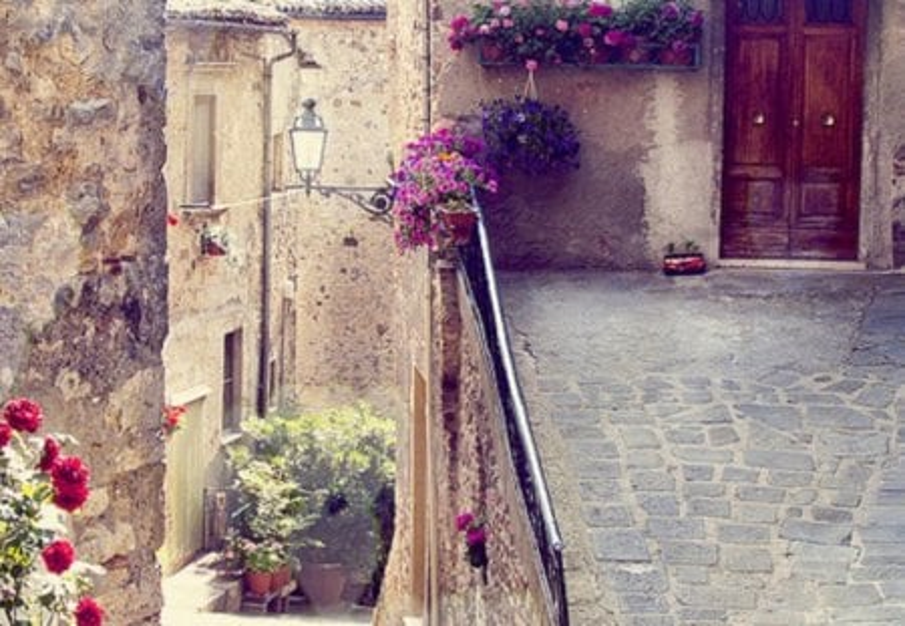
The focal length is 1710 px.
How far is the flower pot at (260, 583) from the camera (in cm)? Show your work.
Opposite edges: (259, 570), (259, 597)
Real size ~ 28.2 cm
Size in the image = 597 - 570 = 27 px
Distance = focal length * real size / size in the image = 1710 * 28.2 / 27 = 1786.0 cm
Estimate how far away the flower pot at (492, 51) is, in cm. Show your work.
Opposite edges: (479, 52), (504, 52)
Real size ~ 17.0 cm
Size in the image = 504 - 479 = 25 px
Distance = focal length * real size / size in the image = 1710 * 17.0 / 25 = 1162.8 cm
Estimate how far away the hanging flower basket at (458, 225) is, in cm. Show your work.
Opposite edges: (441, 223), (476, 223)
Real size ~ 20.2 cm
Size in the image = 476 - 441 = 35 px
Distance = focal length * real size / size in the image = 1710 * 20.2 / 35 = 986.9 cm
